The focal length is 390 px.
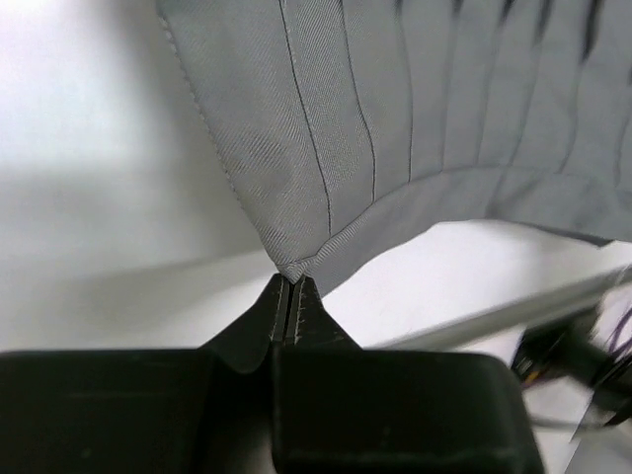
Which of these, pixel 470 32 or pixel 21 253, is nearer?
pixel 21 253

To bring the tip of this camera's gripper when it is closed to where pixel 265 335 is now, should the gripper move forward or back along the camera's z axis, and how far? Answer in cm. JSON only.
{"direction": "back", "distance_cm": 6.1}

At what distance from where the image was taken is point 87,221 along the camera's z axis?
0.175 m

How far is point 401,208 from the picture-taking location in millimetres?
254

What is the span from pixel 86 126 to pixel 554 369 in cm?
56.0

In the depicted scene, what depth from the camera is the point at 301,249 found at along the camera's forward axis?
0.606 ft

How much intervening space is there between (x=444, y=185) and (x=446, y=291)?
11.1 cm

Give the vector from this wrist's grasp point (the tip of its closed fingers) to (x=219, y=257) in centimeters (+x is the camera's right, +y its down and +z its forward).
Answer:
(-4.4, -0.8, 6.7)

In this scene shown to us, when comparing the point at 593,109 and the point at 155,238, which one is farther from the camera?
the point at 593,109

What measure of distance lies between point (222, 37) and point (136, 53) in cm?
3.6

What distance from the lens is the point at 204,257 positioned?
212 mm

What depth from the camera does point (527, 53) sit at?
0.274 metres

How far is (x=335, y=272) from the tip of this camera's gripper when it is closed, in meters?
0.070

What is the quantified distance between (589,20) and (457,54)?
140 mm

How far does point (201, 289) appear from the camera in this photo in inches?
8.60

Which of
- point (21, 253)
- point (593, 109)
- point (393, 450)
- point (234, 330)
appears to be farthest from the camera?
point (593, 109)

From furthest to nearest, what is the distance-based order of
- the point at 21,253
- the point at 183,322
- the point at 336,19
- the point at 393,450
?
the point at 183,322, the point at 336,19, the point at 21,253, the point at 393,450

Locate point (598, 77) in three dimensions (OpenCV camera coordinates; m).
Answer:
(0.243, -0.137, 0.321)

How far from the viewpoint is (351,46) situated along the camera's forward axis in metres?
0.199

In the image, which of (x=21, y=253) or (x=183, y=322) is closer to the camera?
(x=21, y=253)

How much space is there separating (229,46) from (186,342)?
16.0 cm

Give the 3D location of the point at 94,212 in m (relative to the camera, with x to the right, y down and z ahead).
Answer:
(-0.097, -0.013, 0.175)

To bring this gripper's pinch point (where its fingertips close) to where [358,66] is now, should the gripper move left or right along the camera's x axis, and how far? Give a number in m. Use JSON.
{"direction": "right", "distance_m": 0.032}

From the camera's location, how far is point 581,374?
455mm

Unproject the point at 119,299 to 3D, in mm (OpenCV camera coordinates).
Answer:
(-96, 30, 197)

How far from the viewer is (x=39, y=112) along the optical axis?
151 mm

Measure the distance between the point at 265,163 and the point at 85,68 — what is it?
0.082m
